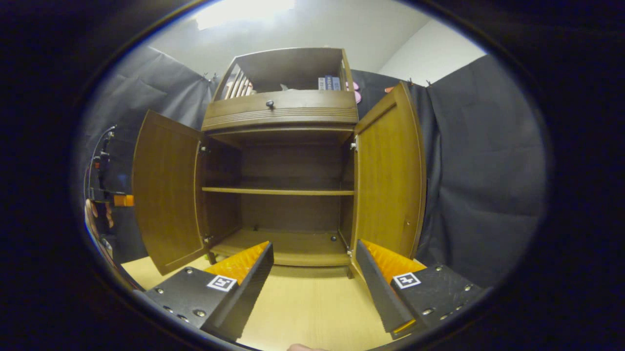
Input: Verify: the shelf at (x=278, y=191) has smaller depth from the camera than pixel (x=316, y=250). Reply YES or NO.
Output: YES
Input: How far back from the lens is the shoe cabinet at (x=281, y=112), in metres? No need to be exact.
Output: Approx. 0.48 m
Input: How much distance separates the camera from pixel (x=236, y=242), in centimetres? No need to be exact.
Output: Approx. 64 cm
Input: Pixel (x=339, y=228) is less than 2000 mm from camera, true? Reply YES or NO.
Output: YES
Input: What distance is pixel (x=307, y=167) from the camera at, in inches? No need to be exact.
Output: Approx. 33 in
